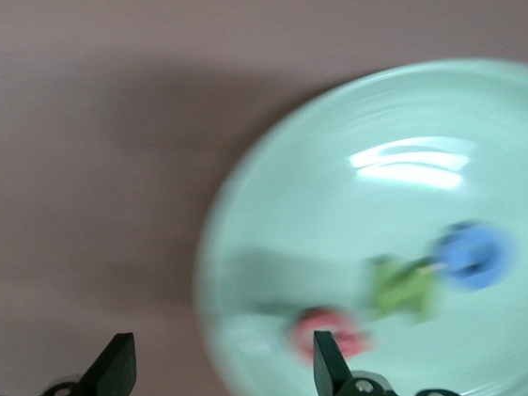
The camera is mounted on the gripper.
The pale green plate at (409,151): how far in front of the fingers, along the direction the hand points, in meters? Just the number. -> 0.014
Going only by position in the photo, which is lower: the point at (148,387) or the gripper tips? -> the point at (148,387)
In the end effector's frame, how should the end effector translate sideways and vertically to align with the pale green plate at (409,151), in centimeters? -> 8.6 to the right and 8.6 up
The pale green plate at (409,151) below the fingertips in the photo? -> no
